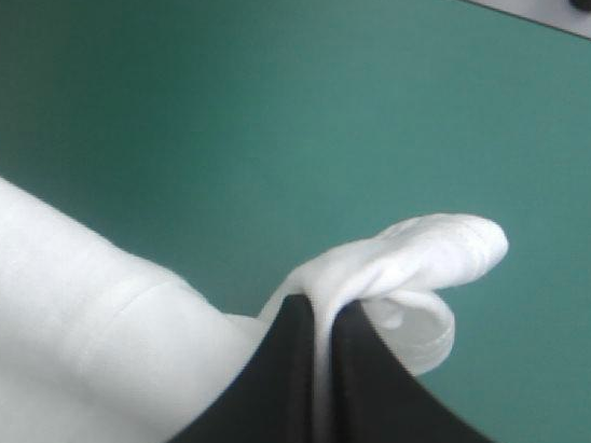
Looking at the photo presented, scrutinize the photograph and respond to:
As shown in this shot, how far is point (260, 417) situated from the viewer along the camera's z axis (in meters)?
0.074

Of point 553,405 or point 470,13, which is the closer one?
point 553,405

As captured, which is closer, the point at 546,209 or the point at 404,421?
the point at 404,421

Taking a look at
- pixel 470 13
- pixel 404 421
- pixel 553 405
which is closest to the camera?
pixel 404 421

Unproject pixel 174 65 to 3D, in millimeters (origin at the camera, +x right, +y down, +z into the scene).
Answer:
(-71, -92, 312)

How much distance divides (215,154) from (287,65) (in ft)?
0.247

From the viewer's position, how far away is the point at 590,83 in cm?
34.0

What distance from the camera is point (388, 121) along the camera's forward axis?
0.314m

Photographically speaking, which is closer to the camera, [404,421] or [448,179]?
[404,421]

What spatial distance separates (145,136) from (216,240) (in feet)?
0.238

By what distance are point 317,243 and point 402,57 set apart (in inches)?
5.42

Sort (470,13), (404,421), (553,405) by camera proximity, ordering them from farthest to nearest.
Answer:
(470,13) → (553,405) → (404,421)

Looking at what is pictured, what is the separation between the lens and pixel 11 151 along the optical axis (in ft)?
0.927

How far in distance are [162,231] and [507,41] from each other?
0.252m

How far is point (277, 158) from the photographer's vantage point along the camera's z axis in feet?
0.976

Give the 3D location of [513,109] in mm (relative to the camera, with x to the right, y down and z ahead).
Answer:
(136, -70, 326)

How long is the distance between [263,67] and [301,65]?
0.92 inches

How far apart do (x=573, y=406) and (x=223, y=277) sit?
0.184 meters

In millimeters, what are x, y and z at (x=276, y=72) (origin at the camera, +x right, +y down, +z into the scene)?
(-11, -90, 318)

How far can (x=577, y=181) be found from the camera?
1.025 ft

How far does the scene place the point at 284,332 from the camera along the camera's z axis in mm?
100

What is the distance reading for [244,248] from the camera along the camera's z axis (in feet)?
0.909

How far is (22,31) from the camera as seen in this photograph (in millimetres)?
309
